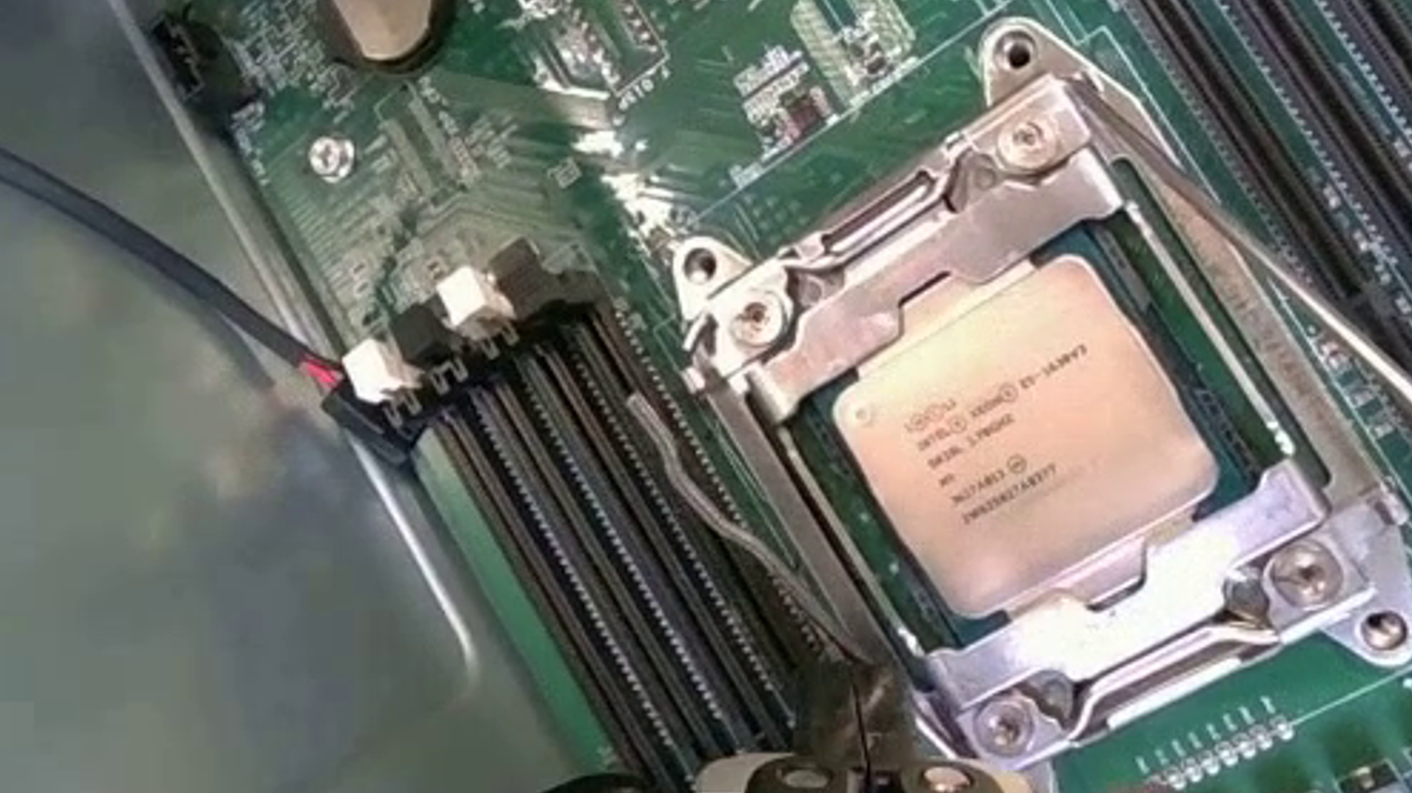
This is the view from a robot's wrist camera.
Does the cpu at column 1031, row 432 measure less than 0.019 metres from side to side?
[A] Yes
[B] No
[B]
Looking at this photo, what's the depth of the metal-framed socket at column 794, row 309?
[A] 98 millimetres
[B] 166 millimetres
[B]
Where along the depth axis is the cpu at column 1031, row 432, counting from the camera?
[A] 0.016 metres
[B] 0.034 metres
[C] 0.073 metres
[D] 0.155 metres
[D]
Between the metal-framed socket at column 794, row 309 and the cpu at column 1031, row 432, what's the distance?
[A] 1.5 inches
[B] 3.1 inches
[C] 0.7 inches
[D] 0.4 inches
[A]
